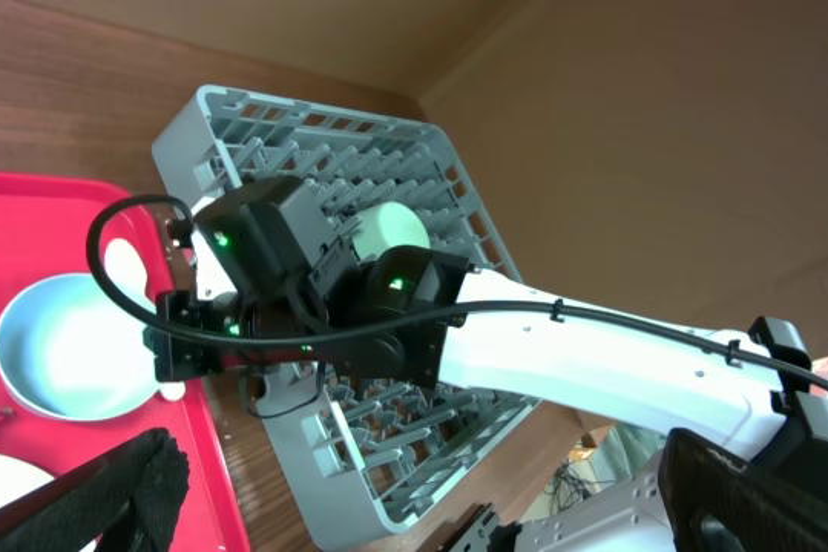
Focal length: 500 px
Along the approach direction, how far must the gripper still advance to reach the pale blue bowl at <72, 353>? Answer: 26.3 cm.
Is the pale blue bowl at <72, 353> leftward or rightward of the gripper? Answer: Left.
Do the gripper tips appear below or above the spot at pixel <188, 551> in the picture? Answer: Above.
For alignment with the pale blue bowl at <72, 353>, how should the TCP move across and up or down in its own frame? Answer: Left by 28.7 cm; down by 16.2 cm.
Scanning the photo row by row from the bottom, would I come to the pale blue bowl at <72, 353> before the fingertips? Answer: No.
